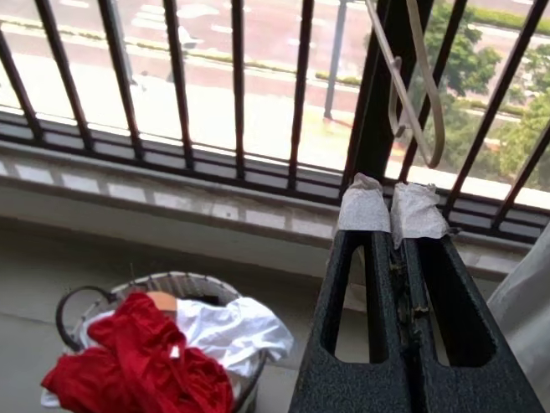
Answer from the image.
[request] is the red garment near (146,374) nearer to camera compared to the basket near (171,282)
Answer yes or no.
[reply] yes
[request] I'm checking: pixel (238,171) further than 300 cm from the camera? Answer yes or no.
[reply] no
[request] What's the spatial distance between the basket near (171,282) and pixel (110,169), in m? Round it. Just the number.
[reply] 0.41
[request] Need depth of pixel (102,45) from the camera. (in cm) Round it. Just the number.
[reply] 119
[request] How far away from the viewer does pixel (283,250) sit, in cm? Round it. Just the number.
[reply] 145
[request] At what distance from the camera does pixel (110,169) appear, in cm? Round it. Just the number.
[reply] 146
